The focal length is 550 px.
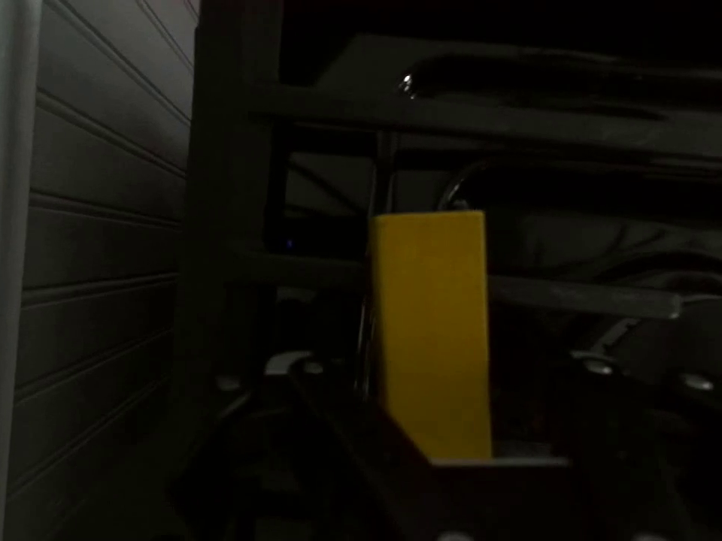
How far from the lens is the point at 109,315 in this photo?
0.33 meters

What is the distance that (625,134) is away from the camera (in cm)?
17.1

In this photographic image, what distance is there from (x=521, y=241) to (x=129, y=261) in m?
0.25

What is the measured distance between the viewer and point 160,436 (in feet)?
0.32

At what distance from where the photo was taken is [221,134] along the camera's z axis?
16.5 cm

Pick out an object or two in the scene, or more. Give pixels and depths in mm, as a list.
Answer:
- pale panelled wall (100, 248): 309 mm

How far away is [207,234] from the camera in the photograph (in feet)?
0.55

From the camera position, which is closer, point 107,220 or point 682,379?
point 682,379

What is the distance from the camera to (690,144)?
6.80 inches

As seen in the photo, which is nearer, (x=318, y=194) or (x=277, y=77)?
(x=277, y=77)

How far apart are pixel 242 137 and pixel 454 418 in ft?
0.33

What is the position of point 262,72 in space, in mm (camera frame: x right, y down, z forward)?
(-30, -60, 165)

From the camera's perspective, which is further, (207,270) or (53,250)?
(53,250)

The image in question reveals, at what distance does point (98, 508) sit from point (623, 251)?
208 millimetres

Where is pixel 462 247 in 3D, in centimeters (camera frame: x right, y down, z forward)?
(2.5, -0.6, 14.1)

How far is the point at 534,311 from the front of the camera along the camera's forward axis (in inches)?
7.26

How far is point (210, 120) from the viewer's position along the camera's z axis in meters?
0.17
